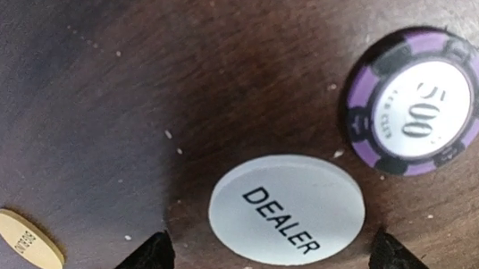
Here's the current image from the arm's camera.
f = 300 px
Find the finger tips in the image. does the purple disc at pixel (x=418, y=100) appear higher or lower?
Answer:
higher
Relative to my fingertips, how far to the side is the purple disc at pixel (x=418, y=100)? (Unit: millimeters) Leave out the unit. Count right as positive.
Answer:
35
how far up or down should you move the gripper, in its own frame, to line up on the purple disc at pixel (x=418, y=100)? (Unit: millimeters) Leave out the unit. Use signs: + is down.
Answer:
-58
